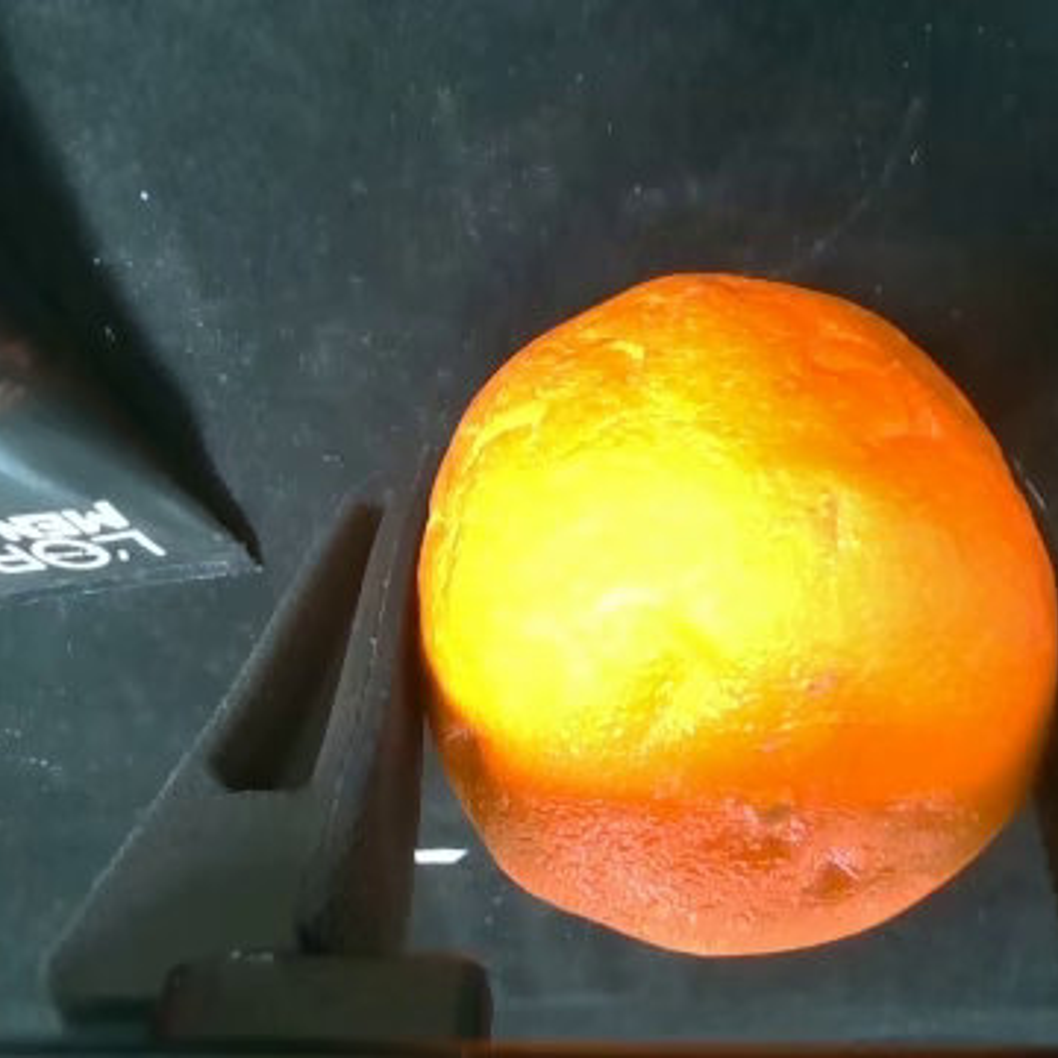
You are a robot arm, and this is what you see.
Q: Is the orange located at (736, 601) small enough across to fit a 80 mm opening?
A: yes
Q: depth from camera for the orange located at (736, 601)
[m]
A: The orange located at (736, 601) sits about 0.079 m away.
